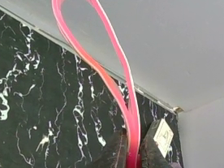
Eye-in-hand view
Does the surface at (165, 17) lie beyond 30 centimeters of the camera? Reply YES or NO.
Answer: YES
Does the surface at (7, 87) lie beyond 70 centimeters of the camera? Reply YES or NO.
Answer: NO
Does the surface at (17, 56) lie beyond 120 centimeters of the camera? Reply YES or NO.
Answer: NO
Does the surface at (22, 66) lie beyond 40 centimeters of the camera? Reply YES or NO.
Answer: YES
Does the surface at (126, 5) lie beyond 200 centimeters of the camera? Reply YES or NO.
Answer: NO
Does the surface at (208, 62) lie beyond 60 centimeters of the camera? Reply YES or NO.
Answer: YES
